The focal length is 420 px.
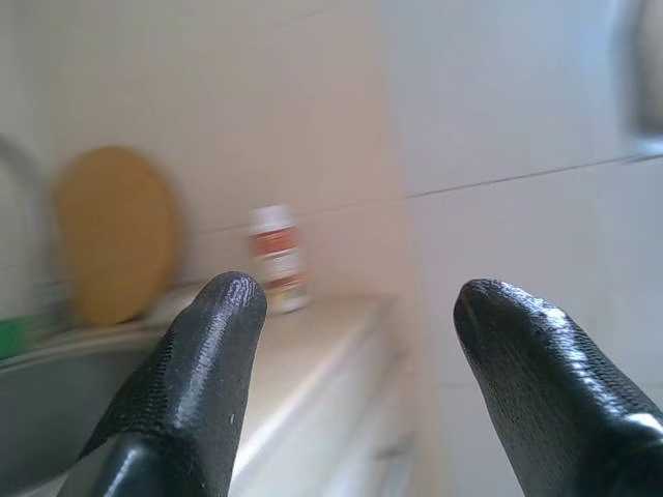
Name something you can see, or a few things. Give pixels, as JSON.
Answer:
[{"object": "round wooden board", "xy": [114, 232]}]

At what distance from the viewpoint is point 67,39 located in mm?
793

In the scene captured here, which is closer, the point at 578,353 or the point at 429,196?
the point at 578,353

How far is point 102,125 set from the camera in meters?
0.783

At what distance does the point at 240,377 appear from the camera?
79mm

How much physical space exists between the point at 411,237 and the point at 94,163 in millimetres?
597

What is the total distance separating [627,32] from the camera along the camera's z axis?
399mm

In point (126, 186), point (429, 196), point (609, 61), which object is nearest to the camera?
point (609, 61)

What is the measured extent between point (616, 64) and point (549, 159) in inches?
4.05

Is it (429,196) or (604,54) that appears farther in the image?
(429,196)

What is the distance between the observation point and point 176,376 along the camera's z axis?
0.200ft

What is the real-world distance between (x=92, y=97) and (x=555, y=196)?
0.800 meters

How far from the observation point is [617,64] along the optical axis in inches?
15.87

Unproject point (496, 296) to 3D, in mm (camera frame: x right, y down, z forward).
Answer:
(32, 10, 84)

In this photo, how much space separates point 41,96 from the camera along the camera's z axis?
2.517 feet

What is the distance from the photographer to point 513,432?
0.074 metres

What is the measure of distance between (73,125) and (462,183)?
73.6 cm

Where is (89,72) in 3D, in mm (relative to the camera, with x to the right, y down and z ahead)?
(-460, -328, 783)
